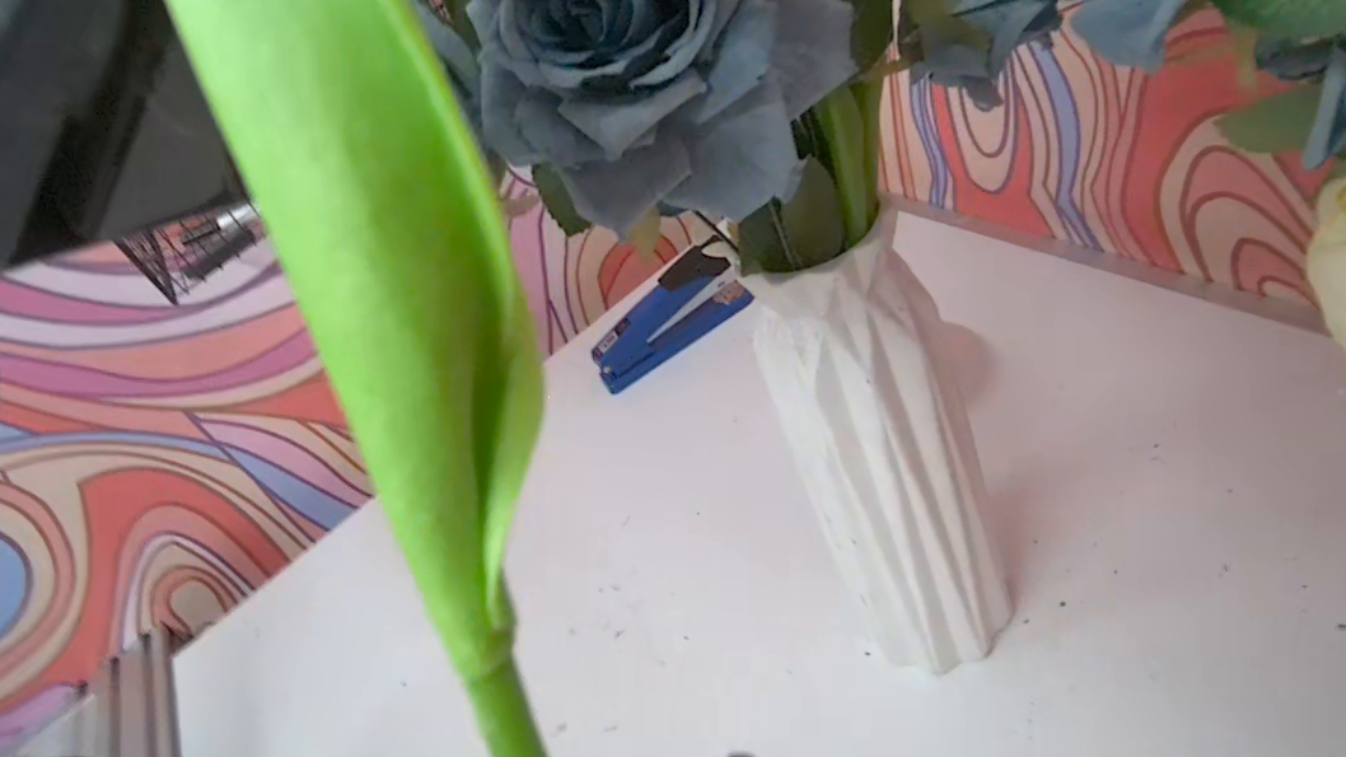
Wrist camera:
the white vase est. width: 7.7cm
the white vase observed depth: 36.6cm
